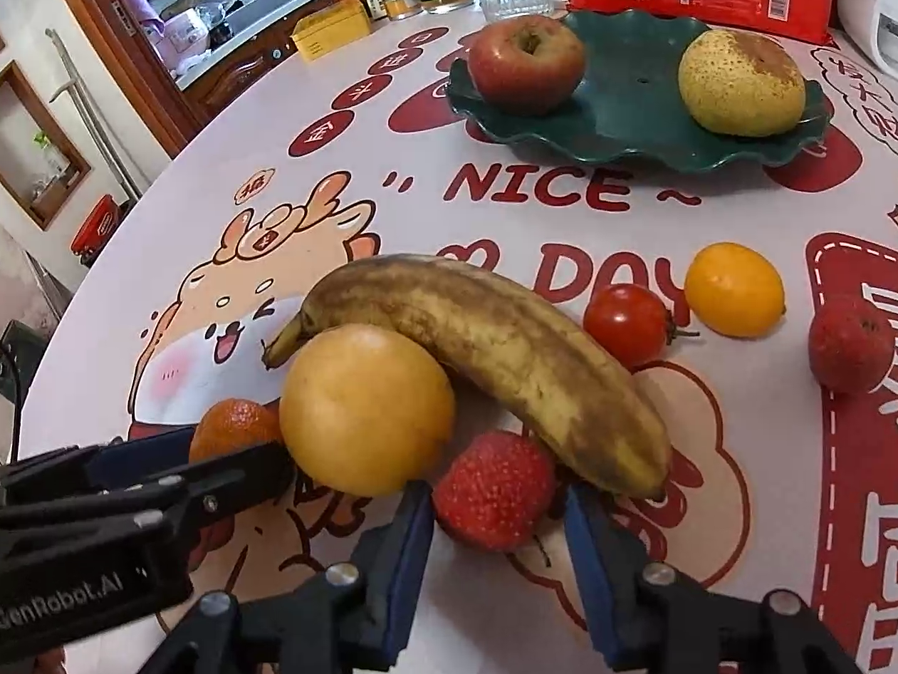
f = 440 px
To help a person at the camera spot the pear, should I tell them it's right or left of the apple? right
Tap the banana on its side farthest from the pear. Does it scoot left or right as the camera sees it? right
If someone said the strawberry at pixel column 494, row 490 is nearer the camera than the apple, would they be right or wrong? right
